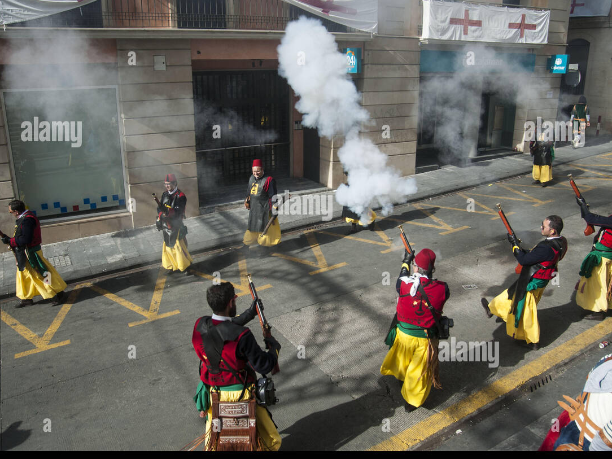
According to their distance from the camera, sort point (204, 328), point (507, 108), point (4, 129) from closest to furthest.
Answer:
point (204, 328) → point (4, 129) → point (507, 108)

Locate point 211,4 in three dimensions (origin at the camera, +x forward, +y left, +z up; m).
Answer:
(11.17, 2.05, 4.89)

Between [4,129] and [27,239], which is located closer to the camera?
[27,239]

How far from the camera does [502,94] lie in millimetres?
17045

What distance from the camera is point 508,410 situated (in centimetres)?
493

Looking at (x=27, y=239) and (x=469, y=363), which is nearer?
(x=469, y=363)

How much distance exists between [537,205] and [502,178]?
283 cm

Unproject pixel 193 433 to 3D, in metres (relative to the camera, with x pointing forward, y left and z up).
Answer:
(4.72, 1.03, -1.88)

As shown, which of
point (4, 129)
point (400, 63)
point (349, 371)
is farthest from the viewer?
point (400, 63)

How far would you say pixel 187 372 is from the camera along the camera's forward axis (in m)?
5.68

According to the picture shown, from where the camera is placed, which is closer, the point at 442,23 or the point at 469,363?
the point at 469,363

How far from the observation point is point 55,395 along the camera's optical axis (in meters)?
5.33

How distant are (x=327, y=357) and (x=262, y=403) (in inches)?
84.4

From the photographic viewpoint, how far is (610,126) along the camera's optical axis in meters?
20.4

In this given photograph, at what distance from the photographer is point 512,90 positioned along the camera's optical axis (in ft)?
55.4

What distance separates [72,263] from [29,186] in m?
2.17

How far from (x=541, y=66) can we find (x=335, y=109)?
9.31 meters

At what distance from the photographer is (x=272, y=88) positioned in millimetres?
13593

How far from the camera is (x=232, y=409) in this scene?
366 cm

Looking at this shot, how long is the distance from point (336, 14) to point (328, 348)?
8.34 meters

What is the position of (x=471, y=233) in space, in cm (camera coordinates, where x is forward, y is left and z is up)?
(992, -319, -8)

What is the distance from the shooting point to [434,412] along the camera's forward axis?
492 cm

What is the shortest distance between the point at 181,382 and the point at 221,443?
1.95 metres
